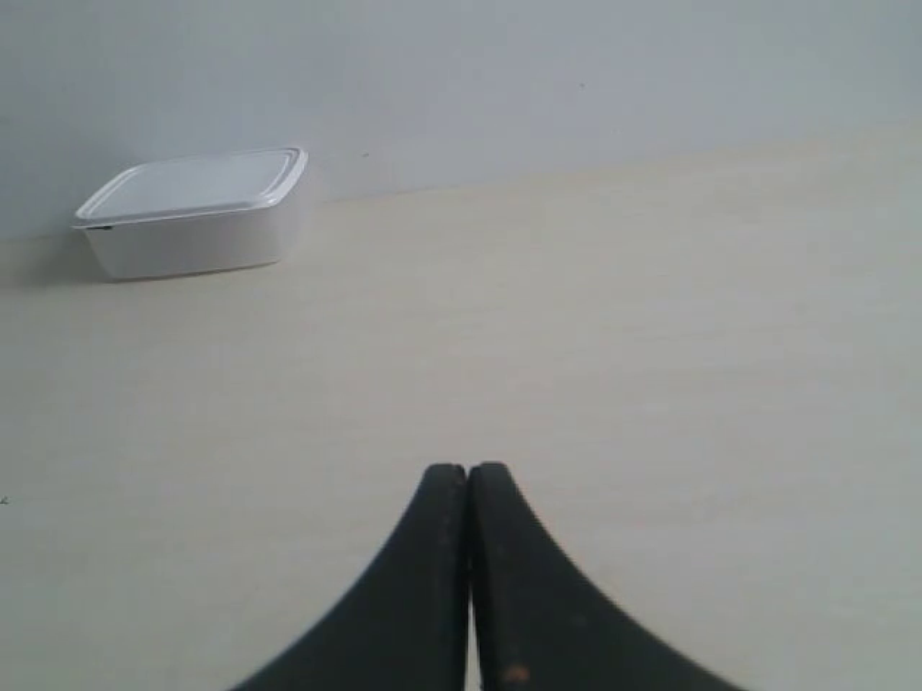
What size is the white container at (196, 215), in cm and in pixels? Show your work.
Physical size ~ 19.0 cm
Opposite edges: (75, 227), (304, 203)
Size in the image = sqrt((304 - 75)**2 + (227 - 203)**2) = 230 px
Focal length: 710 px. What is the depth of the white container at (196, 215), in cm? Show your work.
Distance from the camera = focal length * physical size / size in the image = 710 * 19.0 / 230 = 58.7 cm
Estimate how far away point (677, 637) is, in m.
0.29
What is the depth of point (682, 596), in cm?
30.0
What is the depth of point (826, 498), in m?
0.33
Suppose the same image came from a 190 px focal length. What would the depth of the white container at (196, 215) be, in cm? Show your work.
Distance from the camera = focal length * physical size / size in the image = 190 * 19.0 / 230 = 15.7 cm
